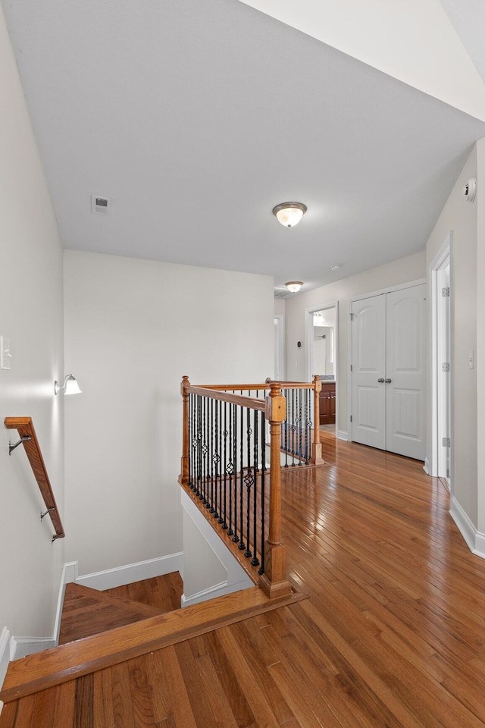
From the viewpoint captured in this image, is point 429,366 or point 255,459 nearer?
point 255,459

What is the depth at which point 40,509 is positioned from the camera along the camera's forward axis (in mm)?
2154

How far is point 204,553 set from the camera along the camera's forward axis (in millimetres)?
2975

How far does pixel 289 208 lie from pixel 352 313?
2.66 meters

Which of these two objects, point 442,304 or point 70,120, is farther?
point 442,304

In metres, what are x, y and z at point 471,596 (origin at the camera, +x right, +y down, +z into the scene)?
(1.11, 1.12, 1.75)

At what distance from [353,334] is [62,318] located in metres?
3.77

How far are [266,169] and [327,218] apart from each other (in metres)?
1.01

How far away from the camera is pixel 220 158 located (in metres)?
2.31

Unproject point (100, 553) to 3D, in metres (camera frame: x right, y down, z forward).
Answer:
(-1.56, 2.09, 3.98)

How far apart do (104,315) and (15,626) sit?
3.16m

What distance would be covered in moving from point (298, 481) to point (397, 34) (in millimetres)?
3247

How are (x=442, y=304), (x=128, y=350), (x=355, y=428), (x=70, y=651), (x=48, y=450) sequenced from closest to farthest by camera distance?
(x=70, y=651)
(x=48, y=450)
(x=442, y=304)
(x=128, y=350)
(x=355, y=428)

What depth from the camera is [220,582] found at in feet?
8.64

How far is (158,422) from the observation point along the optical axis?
14.2ft

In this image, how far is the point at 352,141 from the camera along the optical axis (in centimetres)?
212

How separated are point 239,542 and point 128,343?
275 centimetres

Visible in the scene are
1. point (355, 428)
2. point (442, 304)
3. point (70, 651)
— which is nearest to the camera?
point (70, 651)

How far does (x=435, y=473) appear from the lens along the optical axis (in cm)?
357

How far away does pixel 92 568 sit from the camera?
394 centimetres

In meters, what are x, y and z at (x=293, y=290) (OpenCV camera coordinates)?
(0.77, -1.11, 5.46)

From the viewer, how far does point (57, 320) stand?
333 cm
